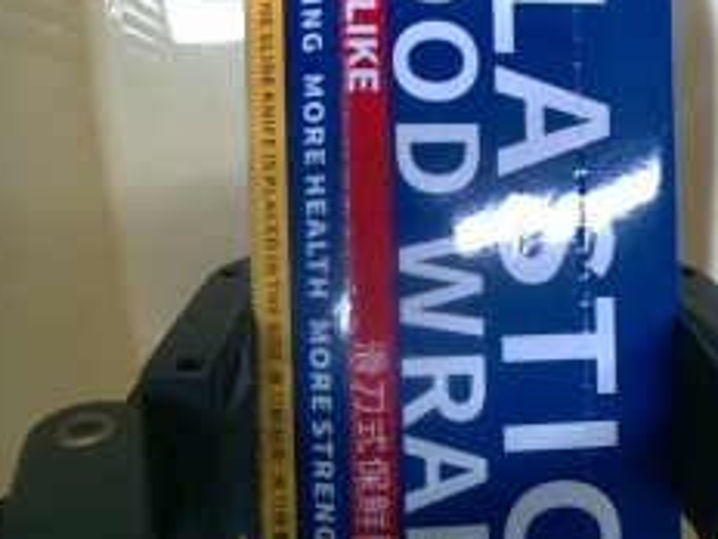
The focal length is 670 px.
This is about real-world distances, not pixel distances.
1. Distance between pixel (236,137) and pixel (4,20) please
0.09 m
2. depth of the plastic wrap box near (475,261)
0.08 m
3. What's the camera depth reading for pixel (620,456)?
0.08 m
